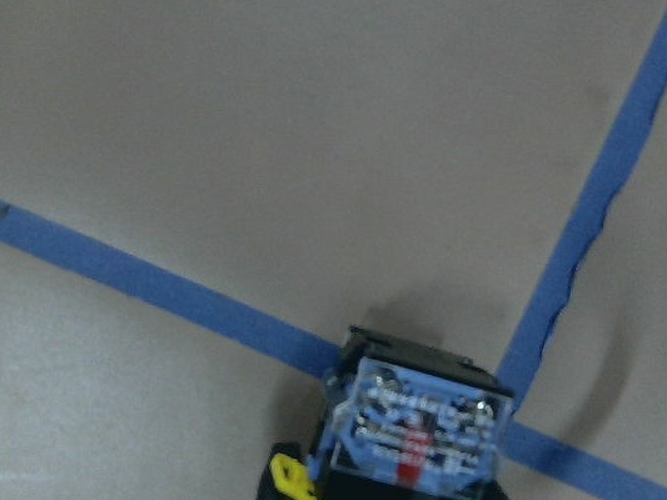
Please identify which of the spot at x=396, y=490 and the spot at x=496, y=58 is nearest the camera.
the spot at x=396, y=490

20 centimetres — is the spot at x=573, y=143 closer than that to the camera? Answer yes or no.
yes

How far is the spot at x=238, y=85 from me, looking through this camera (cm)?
approximately 15.0 centimetres

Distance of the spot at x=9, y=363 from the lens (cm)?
approximately 15.0 centimetres

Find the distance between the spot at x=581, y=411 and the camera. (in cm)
approximately 15.3 centimetres

